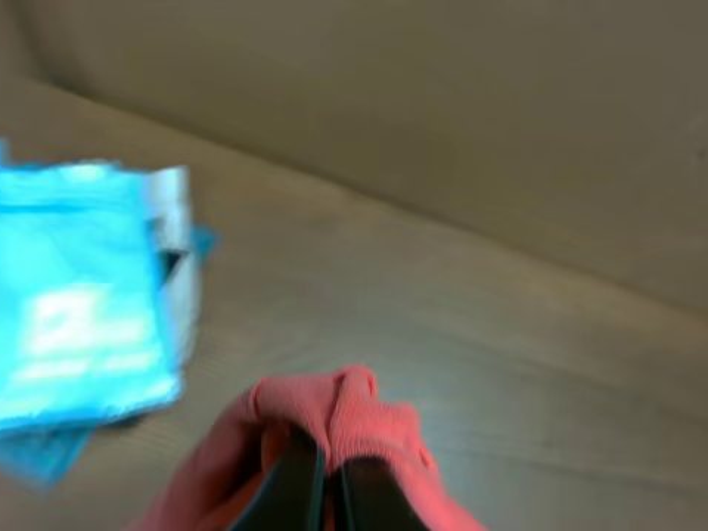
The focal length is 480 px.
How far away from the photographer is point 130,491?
0.459 m

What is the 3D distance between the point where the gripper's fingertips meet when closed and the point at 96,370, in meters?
0.349

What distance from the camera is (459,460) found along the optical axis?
0.544 m

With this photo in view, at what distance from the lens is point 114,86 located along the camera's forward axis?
25.20 inches

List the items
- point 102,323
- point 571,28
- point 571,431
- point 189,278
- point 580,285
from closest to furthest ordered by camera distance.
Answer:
point 102,323
point 571,28
point 189,278
point 571,431
point 580,285

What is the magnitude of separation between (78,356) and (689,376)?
0.739m

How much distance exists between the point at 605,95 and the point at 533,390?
13.68 inches

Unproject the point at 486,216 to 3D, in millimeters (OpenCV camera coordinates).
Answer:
(178, -67, 657)

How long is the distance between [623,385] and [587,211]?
0.235m

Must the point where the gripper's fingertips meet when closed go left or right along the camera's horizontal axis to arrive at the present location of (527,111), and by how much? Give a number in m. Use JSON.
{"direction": "right", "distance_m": 0.184}

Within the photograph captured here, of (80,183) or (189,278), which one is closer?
(80,183)

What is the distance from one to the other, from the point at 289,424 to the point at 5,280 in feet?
1.282

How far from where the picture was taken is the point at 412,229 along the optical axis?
26.72 inches

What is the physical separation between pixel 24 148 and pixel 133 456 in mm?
428

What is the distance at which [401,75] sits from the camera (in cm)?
50.7

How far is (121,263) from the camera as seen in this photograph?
0.423 metres

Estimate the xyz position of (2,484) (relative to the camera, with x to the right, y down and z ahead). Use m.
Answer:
(-0.335, 0.209, 0.438)

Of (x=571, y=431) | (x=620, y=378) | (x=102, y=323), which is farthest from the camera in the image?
(x=620, y=378)

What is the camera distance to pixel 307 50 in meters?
0.511

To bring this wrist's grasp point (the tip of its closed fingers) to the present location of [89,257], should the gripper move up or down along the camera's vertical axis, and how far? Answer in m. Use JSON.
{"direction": "up", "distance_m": 0.041}

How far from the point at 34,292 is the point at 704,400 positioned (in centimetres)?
79.2

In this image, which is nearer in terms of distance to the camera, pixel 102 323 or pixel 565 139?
pixel 102 323

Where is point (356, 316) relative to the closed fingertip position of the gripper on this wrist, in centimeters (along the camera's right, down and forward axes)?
(0.7, 2.9, 50.4)

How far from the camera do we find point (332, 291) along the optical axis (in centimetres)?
60.8

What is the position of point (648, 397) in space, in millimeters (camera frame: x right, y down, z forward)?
(382, 172, 635)

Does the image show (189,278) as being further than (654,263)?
No

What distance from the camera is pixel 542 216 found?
62.7cm
